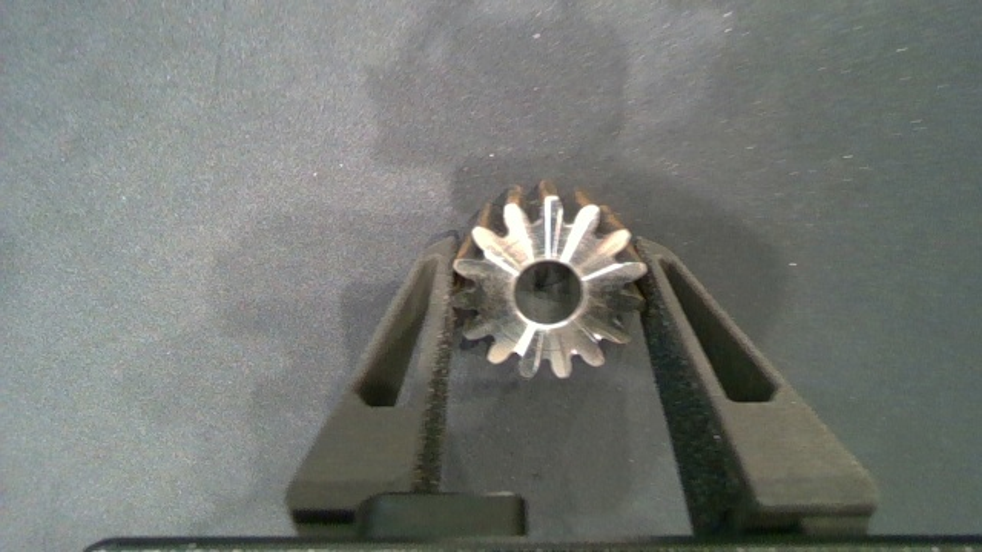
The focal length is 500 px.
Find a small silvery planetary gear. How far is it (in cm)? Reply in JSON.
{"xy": [547, 296], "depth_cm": 11.2}
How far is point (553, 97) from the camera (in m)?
0.118
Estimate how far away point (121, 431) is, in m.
0.157
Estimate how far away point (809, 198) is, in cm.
12.3
